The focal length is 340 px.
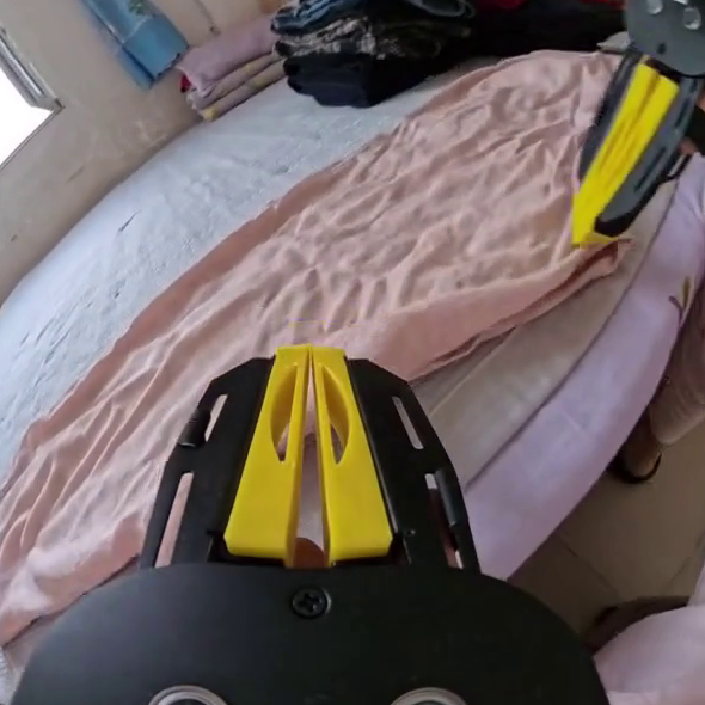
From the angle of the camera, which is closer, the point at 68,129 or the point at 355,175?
the point at 355,175

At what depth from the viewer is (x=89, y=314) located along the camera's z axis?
24.33 inches

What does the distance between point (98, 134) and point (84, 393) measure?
2.134 metres

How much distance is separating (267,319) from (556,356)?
0.252m

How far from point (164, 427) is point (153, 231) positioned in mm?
674

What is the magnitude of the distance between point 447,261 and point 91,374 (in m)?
0.488

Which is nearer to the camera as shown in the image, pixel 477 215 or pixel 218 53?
pixel 477 215

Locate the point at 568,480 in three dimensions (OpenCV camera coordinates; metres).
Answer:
(0.146, 0.086, 0.194)

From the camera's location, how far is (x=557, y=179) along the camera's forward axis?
26.0 centimetres

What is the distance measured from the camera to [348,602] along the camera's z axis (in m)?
0.048

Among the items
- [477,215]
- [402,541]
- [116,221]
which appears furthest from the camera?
[116,221]

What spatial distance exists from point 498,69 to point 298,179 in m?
0.416

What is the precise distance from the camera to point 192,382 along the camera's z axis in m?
0.322

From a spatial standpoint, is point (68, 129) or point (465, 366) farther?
point (68, 129)

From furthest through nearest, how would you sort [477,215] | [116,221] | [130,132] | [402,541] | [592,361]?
[130,132] > [116,221] > [477,215] > [592,361] > [402,541]

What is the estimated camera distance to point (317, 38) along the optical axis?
636mm

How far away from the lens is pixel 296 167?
0.594 m

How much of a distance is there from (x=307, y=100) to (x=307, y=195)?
2.675 ft

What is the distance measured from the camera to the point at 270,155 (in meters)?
0.713

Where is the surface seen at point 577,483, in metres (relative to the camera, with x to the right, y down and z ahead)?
(0.153, 0.088, 0.193)

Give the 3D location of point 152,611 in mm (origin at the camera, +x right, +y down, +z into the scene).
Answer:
(-32, 44, 40)

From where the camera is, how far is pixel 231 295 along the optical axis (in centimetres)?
35.6

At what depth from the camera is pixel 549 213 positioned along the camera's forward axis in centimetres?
24.6
